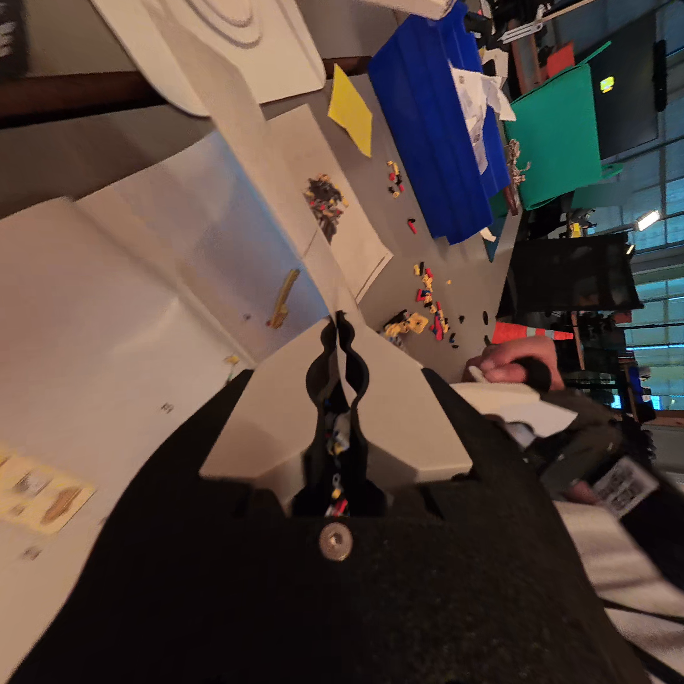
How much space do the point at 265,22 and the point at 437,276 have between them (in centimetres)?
39.1

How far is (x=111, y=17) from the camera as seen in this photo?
0.18 meters

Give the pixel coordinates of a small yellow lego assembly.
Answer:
(405, 325)

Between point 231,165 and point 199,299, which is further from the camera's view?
point 231,165

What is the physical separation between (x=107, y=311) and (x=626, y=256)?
164.3 centimetres

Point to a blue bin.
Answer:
(425, 140)

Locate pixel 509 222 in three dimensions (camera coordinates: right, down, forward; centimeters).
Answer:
(59.9, -42.8, 102.8)

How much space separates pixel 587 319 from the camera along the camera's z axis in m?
3.34

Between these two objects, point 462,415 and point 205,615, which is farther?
point 462,415

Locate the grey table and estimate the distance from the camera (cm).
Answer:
(414, 259), 45.7 cm

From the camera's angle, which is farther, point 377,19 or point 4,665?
point 377,19

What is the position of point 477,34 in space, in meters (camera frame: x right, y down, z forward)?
(0.257, -0.584, 0.544)

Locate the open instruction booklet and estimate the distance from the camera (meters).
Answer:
(129,296), 0.159 meters

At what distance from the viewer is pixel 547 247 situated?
1308 mm

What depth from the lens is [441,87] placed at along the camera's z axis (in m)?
0.37

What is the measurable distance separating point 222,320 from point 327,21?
0.41 m

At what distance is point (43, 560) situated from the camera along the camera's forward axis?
134 mm

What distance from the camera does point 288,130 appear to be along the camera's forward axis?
282 mm

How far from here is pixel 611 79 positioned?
4249 mm

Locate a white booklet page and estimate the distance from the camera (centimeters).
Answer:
[296, 222], 13.7 centimeters

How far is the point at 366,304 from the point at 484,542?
0.31 metres

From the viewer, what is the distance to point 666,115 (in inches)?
174.93
